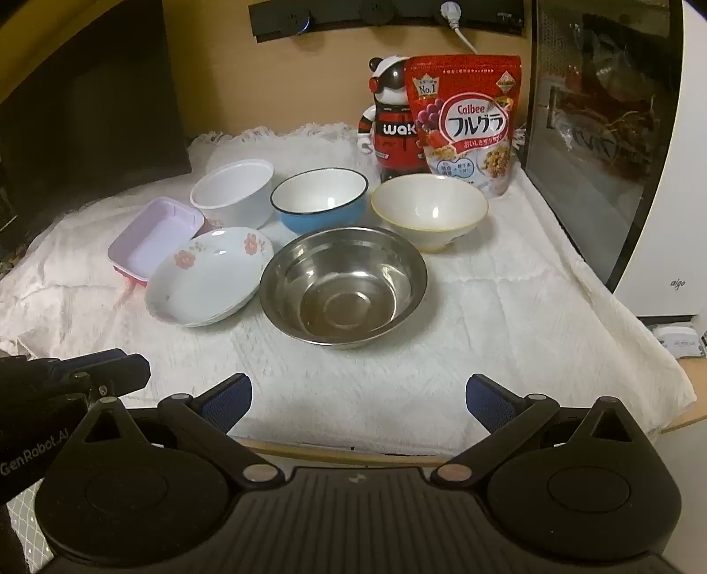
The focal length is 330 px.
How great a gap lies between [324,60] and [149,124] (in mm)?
359

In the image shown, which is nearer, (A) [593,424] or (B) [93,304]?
(A) [593,424]

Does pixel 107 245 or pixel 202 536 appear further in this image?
pixel 107 245

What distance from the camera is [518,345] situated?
1.031 feet

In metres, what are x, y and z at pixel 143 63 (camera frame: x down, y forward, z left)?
(-0.434, 0.395, 0.399)

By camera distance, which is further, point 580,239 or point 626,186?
point 580,239

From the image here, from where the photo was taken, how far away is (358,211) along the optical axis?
434 mm

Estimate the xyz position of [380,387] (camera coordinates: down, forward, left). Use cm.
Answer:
(8.6, 30.5, -2.1)

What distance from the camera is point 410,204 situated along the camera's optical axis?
17.98 inches

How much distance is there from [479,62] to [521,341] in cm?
42.1

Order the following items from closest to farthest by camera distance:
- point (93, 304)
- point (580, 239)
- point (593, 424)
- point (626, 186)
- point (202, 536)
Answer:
1. point (202, 536)
2. point (593, 424)
3. point (626, 186)
4. point (580, 239)
5. point (93, 304)

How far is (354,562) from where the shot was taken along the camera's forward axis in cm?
3.5

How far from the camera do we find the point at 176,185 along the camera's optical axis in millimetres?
584

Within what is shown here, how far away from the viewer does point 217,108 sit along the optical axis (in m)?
0.575

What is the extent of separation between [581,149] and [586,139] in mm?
18

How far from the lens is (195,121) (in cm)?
59.1

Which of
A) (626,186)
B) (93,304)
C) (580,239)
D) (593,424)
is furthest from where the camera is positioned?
(93,304)

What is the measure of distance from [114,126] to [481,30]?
2.434 feet

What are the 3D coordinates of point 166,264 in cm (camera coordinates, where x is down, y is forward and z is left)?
(-4.8, 42.6, 28.2)

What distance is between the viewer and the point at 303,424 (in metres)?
0.286

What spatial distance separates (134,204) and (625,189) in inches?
32.27

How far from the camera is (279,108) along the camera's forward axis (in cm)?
57.7

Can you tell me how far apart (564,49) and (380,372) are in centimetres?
51.0
